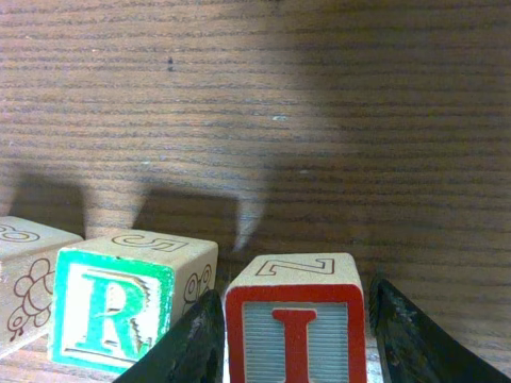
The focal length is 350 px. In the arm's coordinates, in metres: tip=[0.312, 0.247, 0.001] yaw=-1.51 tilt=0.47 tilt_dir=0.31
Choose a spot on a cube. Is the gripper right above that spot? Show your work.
Cube: at (134, 276)
Going straight down, the gripper lands at: (287, 316)
Offset right in the image ~ -0.032 m
Offset up in the image ~ 0.014 m
Image right, in the arm's axes = (cos(yaw), sin(yaw)) = (cos(-1.51), sin(-1.51)) = (0.061, -0.998)
Image up, in the arm's axes = (-sin(yaw), cos(yaw)) = (0.998, 0.061)
Move = offset right * image right + offset up * image up = -0.032 * (0.061, -0.998) + 0.014 * (0.998, 0.061) = (0.012, 0.033) m
Target = tip + move = (0.312, 0.247) + (0.012, 0.033) = (0.324, 0.280) m
Length of the move = sqrt(0.012**2 + 0.033**2) = 0.035 m
Lined up (within 0.02 m)? 0.035 >= 0.02, so no
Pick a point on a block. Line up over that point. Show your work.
Block: at (4, 248)
Going straight down, the gripper lands at: (287, 316)
Offset right in the image ~ -0.072 m
Offset up in the image ~ 0.018 m
Image right, in the arm's axes = (cos(yaw), sin(yaw)) = (cos(-1.51), sin(-1.51)) = (0.061, -0.998)
Image up, in the arm's axes = (-sin(yaw), cos(yaw)) = (0.998, 0.061)
Move = offset right * image right + offset up * image up = -0.072 * (0.061, -0.998) + 0.018 * (0.998, 0.061) = (0.014, 0.073) m
Target = tip + move = (0.312, 0.247) + (0.014, 0.073) = (0.326, 0.320) m
Length of the move = sqrt(0.014**2 + 0.073**2) = 0.074 m
Lined up before the move (within 0.02 m)? 0.074 >= 0.02, so no
